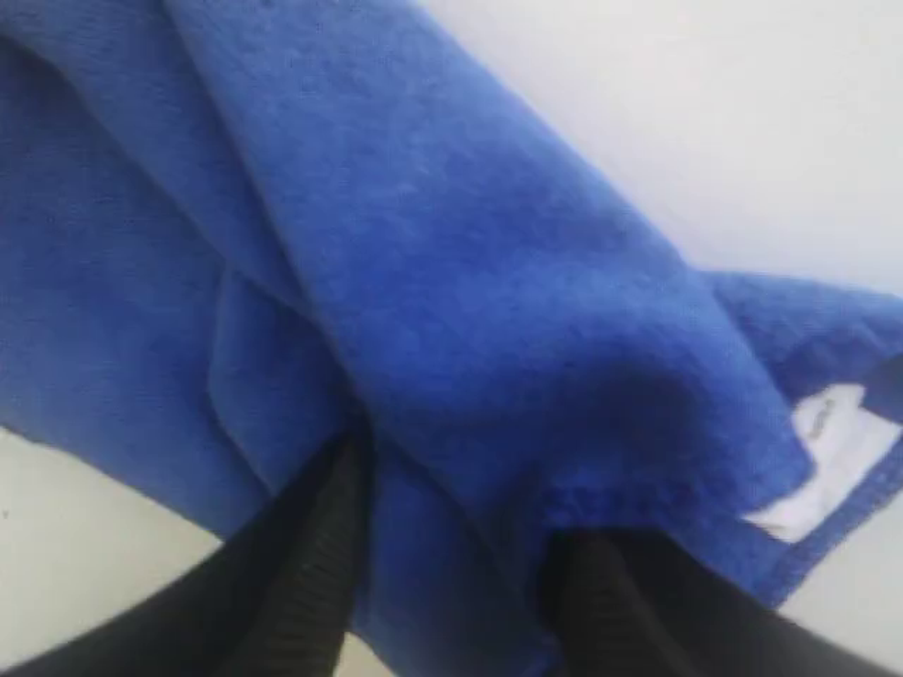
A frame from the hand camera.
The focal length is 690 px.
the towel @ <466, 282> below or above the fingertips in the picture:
above
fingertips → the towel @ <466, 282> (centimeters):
4.0
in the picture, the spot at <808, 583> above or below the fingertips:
below
